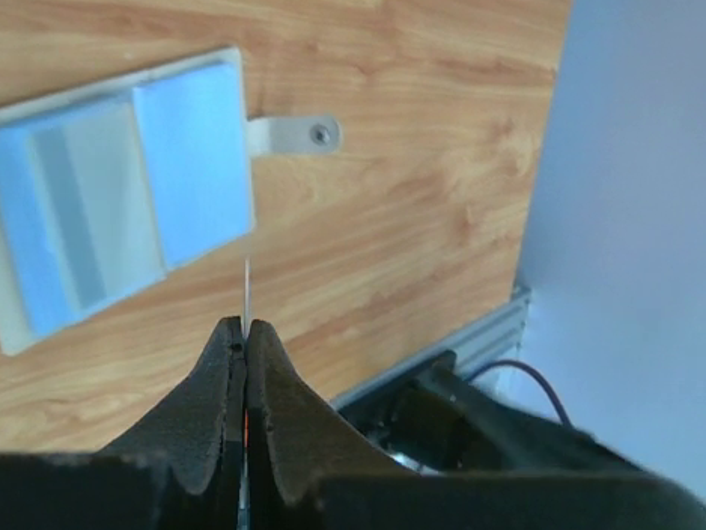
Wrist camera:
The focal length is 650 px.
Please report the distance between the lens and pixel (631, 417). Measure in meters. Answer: That's 0.809 m.
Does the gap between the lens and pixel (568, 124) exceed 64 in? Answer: No
